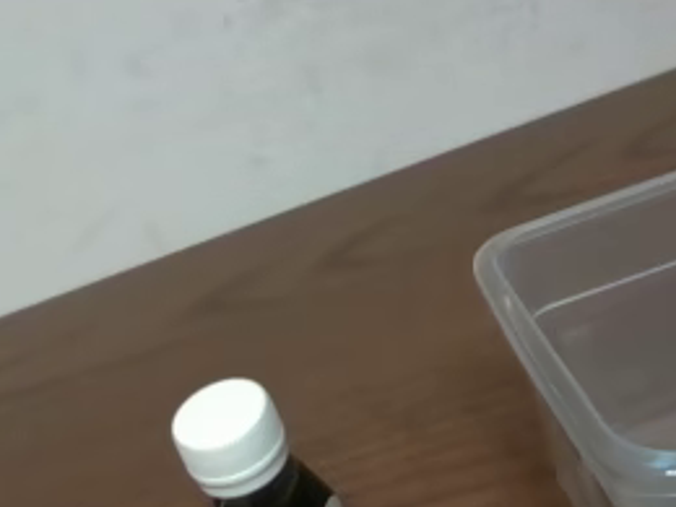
Query: Compare the spot at x=536, y=266 with the spot at x=144, y=365: which one is closer to the camera?
Result: the spot at x=536, y=266
Query: Compare the spot at x=250, y=414 with the spot at x=505, y=128: which one is closer to the camera?
Result: the spot at x=250, y=414
Query: Compare the spot at x=94, y=334 with the spot at x=633, y=214: which one is closer to the camera?
Result: the spot at x=633, y=214
Query: Checking: how far is the spot at x=250, y=414 from the spot at x=505, y=128, in inches? Roughly is fine.
Result: 17 in
